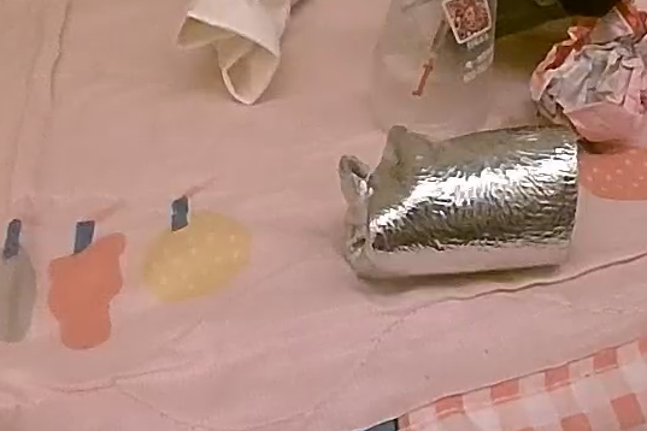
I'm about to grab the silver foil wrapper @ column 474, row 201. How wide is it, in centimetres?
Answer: 4.8
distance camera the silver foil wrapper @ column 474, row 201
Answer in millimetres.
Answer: 252
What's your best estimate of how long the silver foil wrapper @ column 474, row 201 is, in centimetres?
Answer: 8.1
